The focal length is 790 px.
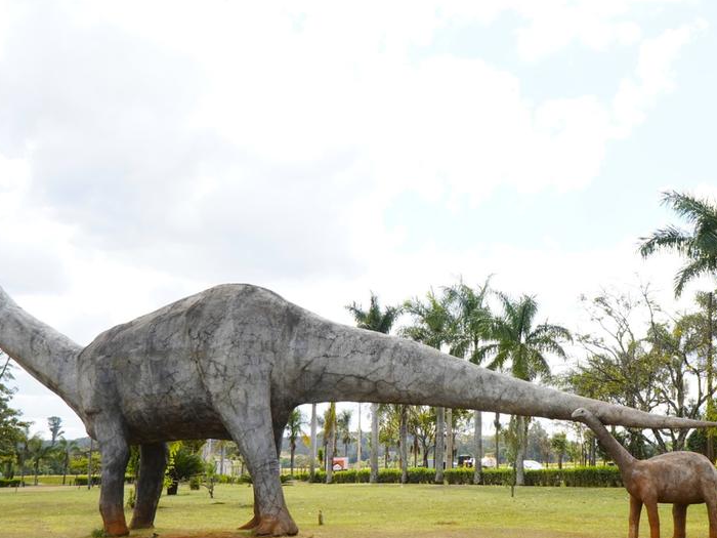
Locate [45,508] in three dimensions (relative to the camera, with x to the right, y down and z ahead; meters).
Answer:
(-7.86, 6.12, 21.17)

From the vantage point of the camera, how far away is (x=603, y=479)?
1270 inches

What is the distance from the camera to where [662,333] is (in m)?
31.6

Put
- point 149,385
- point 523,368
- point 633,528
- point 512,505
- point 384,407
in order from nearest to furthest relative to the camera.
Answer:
point 633,528 < point 149,385 < point 512,505 < point 523,368 < point 384,407

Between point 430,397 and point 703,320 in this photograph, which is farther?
point 703,320

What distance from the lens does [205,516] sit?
1743cm

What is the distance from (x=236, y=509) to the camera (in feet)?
65.0

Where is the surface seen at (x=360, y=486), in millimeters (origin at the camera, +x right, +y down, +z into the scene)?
(110, 10217, 37264)

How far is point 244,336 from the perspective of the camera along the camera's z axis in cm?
1173

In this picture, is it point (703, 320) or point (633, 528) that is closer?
point (633, 528)

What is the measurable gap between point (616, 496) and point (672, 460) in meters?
16.1

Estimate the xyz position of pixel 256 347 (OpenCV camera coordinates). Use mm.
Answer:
(-1445, 1151, 11722)

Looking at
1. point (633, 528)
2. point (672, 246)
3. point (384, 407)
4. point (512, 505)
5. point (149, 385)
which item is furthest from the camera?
point (384, 407)

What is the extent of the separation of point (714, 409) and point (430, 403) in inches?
713

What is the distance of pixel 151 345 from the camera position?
12252 millimetres

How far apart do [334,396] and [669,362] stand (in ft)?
74.2

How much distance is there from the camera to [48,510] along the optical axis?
66.6ft

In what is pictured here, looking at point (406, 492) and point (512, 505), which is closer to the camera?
point (512, 505)

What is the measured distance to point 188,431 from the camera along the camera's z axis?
41.7 feet

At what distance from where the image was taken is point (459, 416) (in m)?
50.4

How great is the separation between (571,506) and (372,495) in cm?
792

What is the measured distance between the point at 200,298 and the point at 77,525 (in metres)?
6.22

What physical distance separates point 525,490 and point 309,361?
21.3 meters
